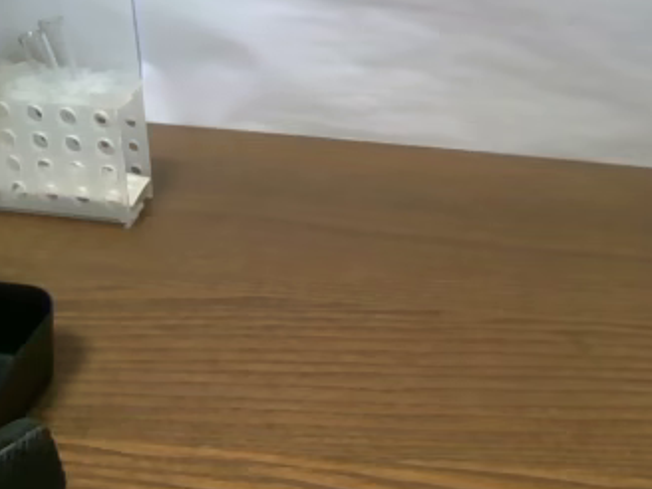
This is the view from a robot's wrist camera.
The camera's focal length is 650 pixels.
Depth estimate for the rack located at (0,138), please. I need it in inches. It's about 17.8 inches away.
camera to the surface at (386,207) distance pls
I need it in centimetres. That's 51.9 centimetres.
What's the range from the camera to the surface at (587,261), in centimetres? Maybe 46.7 centimetres.
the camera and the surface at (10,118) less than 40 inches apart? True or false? True
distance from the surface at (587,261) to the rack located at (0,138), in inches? Looks like 16.4 inches.
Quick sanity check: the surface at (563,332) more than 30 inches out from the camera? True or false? False
